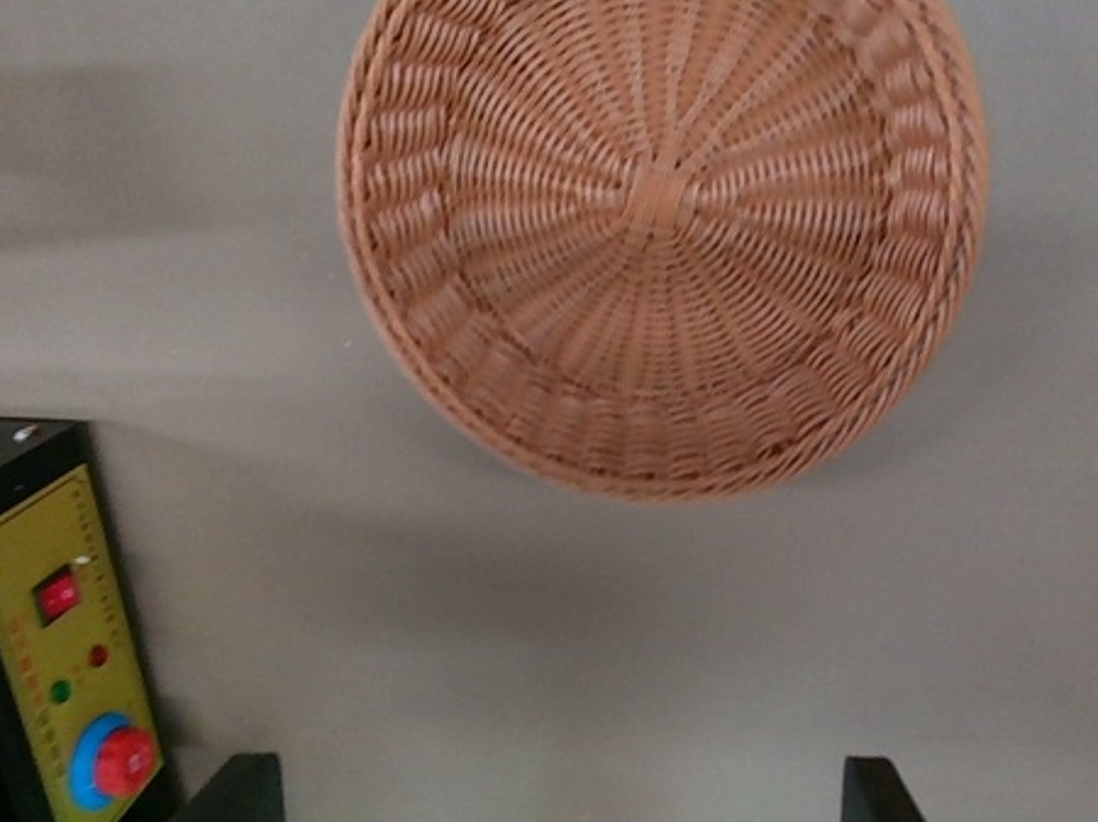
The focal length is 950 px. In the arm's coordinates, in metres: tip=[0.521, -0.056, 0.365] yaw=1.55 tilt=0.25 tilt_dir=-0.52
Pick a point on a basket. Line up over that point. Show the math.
Basket: pixel (664, 147)
Spot straight below the gripper: (696, 310)
Gap right in the picture ≈ -0.017 m
Gap up in the picture ≈ 0.081 m
Picture right, in the arm's axes = (cos(yaw), sin(yaw)) = (cos(1.55), sin(1.55)) = (0.021, 1.000)
Picture up, in the arm's axes = (-sin(yaw), cos(yaw)) = (-1.000, 0.021)
Move = gap right × picture right + gap up × picture up = -0.017 × (0.021, 1.000) + 0.081 × (-1.000, 0.021) = (-0.081, -0.015) m
Target = tip + move = (0.521, -0.056) + (-0.081, -0.015) = (0.440, -0.071) m
Distance to move = √((-0.081)² + (-0.015)²) = 0.082 m
Already lined up (within 0.02 m)? 0.082 ≥ 0.02, so no
